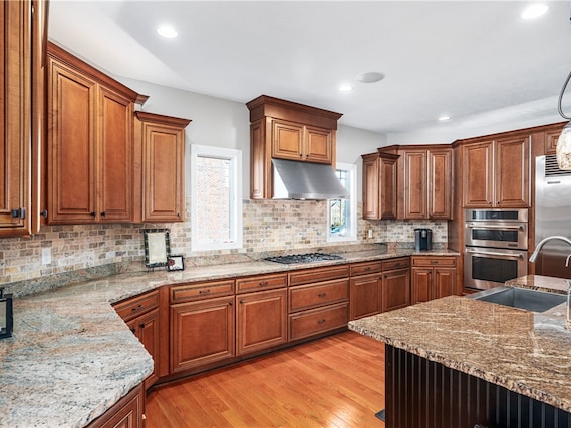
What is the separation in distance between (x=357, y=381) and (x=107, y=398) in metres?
2.43

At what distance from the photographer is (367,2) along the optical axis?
6.87 ft

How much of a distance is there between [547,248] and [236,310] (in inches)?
141

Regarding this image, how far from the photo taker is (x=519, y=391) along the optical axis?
3.68 feet

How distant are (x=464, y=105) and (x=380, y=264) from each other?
87.9 inches

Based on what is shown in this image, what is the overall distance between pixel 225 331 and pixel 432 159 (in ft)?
12.7

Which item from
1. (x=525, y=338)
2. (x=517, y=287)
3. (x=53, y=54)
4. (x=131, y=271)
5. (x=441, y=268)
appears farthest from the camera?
(x=441, y=268)

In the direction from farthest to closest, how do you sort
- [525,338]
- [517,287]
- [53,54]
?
[517,287], [53,54], [525,338]

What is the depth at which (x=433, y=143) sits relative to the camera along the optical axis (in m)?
5.48

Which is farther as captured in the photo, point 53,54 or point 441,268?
point 441,268

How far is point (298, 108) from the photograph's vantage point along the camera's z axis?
158 inches

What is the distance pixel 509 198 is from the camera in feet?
14.1

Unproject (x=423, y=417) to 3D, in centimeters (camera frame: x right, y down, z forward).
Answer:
(67, 99, 163)

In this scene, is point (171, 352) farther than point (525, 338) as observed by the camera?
Yes

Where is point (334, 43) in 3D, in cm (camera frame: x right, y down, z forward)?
(38, -131, 260)

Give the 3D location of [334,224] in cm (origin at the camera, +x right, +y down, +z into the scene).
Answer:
(73, 15, 502)

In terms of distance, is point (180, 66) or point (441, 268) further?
point (441, 268)

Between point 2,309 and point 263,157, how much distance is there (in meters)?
2.72

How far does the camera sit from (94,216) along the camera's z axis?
8.21 feet

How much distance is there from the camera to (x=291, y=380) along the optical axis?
9.91 feet

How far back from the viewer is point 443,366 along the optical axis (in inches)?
61.6

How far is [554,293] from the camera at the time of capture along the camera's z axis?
239cm

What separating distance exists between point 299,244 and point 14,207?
11.6 feet
